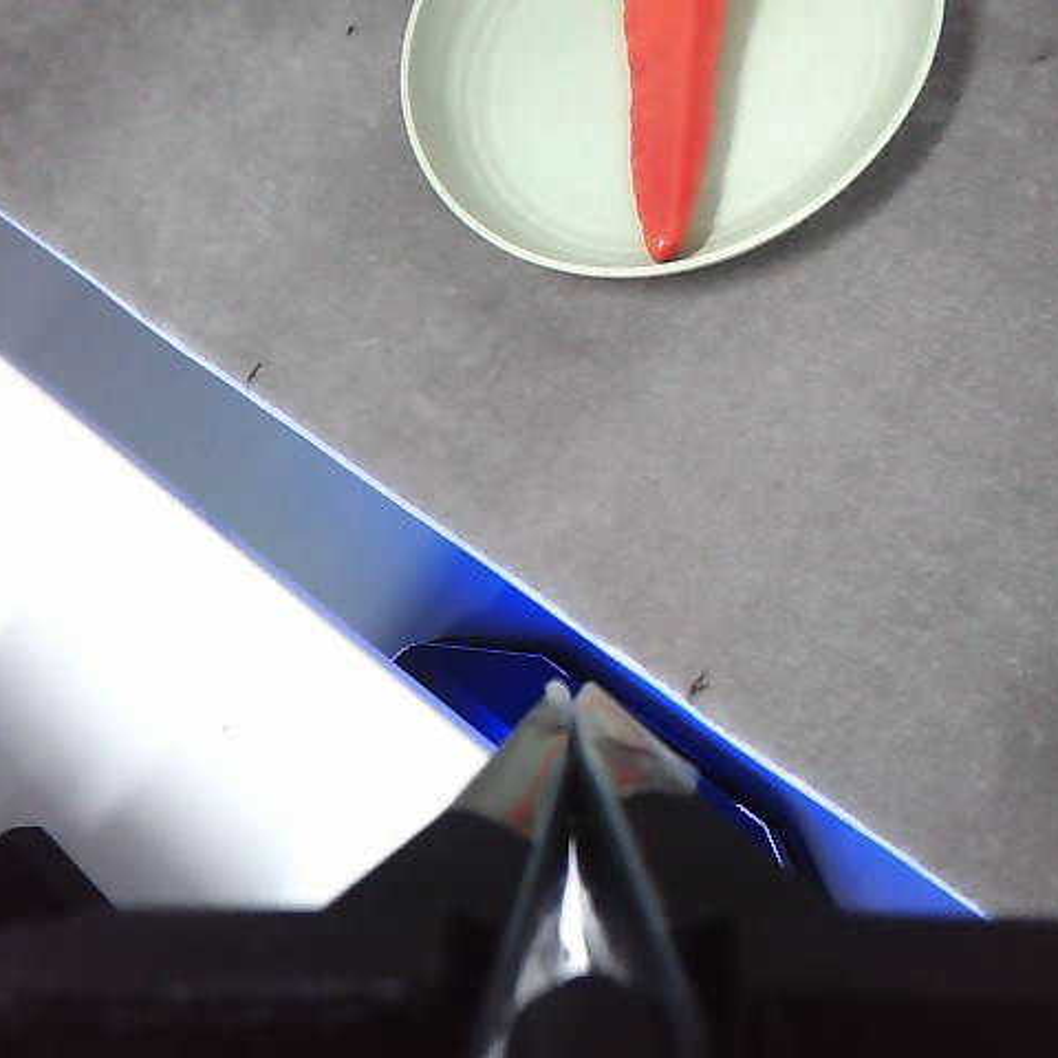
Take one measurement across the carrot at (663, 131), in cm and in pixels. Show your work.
Actual size ~ 3.0 cm
Edges: (631, 131), (713, 131)
Size in the image = 713 - 631 = 82 px
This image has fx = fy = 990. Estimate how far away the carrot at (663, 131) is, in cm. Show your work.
Depth = focal length * actual size / size in the image = 990 * 3.0 / 82 = 36.2 cm
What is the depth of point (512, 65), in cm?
40.5
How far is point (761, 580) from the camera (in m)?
0.33
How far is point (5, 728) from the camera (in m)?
0.39
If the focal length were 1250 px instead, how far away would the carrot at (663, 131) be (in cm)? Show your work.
Depth = focal length * actual size / size in the image = 1250 * 3.0 / 82 = 45.7 cm
